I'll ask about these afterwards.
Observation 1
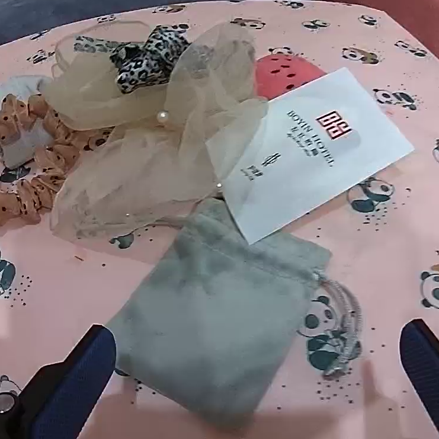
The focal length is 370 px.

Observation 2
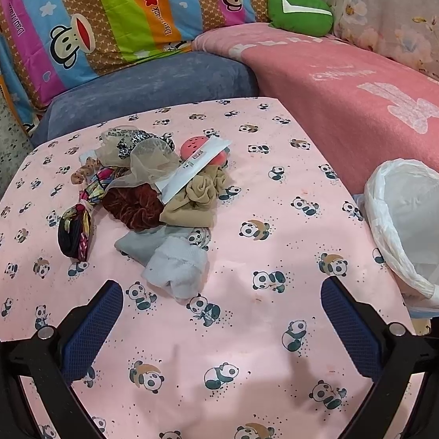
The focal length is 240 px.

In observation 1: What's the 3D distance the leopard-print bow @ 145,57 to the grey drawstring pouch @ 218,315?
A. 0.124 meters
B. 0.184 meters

A

